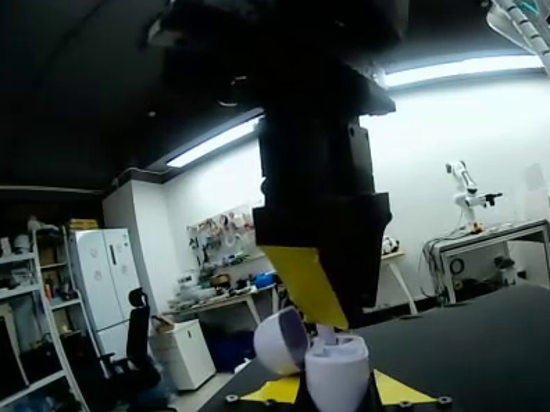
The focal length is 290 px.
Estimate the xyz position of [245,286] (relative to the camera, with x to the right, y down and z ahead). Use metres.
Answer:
(-0.359, 0.901, 3.264)

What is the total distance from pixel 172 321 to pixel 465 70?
14.425 feet

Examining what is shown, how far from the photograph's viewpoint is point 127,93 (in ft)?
9.856

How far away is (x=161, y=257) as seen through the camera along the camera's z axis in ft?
11.975

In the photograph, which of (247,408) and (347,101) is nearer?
(247,408)

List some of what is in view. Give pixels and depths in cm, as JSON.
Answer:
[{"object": "small lavender plastic earbud case", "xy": [336, 369], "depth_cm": 8.8}]

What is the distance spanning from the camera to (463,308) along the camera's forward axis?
0.494 meters

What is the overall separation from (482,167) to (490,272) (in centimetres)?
114.8

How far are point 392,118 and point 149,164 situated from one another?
10.066 ft

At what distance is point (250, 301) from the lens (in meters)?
2.780

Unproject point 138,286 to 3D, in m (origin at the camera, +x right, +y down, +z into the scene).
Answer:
(-1.742, 0.887, 3.273)

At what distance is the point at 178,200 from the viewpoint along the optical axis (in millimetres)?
4001

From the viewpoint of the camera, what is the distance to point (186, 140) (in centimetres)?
348.5

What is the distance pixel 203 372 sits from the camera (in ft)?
8.176

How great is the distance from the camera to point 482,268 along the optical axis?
2.388m

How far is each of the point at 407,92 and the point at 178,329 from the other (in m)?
3.467

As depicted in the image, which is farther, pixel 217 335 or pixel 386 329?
pixel 217 335

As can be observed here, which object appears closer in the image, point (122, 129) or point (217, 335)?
point (217, 335)
